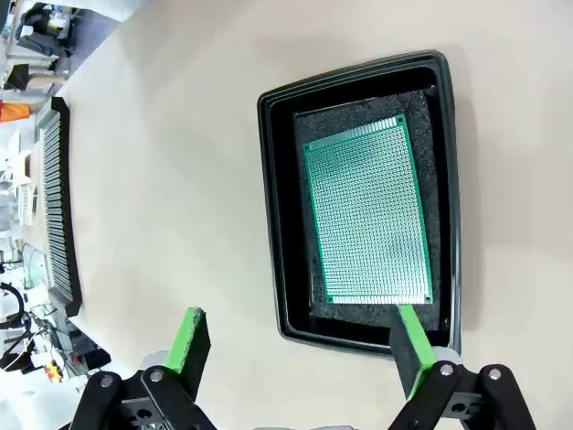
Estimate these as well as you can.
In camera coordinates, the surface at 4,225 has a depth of 202.9 centimetres.
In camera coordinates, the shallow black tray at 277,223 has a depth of 24.3 centimetres.
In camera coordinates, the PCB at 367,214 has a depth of 21.4 centimetres.
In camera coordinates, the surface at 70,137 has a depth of 57.9 centimetres.
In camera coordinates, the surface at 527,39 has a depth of 14.5 centimetres.
